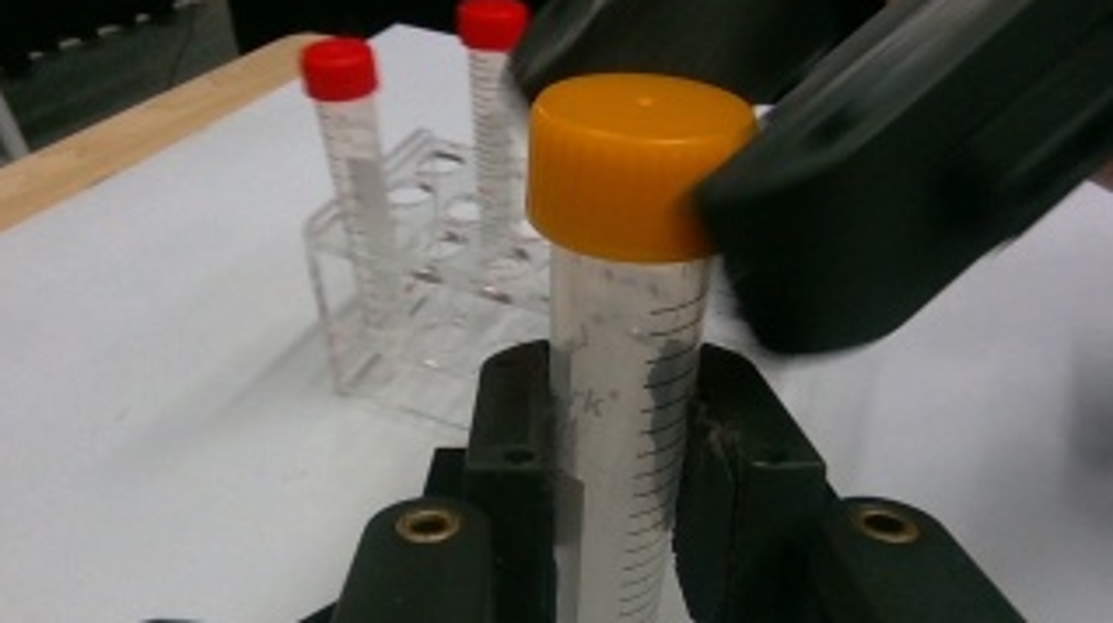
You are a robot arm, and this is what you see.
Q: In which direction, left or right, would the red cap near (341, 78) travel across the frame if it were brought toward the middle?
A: right
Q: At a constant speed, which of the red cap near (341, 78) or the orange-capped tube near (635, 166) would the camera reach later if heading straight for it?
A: the red cap
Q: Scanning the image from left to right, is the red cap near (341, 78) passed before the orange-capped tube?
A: yes
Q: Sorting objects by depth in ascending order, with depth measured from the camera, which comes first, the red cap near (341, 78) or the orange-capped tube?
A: the orange-capped tube
